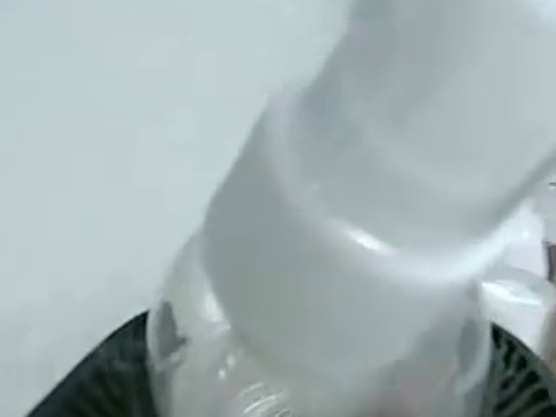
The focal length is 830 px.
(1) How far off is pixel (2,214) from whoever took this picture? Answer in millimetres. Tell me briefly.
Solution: Seen from the camera, pixel (2,214) lies at a depth of 419 millimetres.
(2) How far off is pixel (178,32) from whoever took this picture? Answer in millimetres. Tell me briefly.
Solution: Seen from the camera, pixel (178,32) lies at a depth of 531 millimetres.
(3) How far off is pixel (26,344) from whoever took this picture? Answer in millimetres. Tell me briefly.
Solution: Seen from the camera, pixel (26,344) lies at a depth of 360 millimetres.
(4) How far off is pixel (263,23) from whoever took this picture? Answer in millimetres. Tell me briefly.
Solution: Seen from the camera, pixel (263,23) lies at a depth of 537 millimetres.
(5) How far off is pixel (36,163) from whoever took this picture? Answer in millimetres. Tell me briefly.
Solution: Seen from the camera, pixel (36,163) lies at a depth of 445 millimetres.
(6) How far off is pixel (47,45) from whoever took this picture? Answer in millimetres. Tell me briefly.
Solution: Seen from the camera, pixel (47,45) lies at a depth of 525 millimetres.
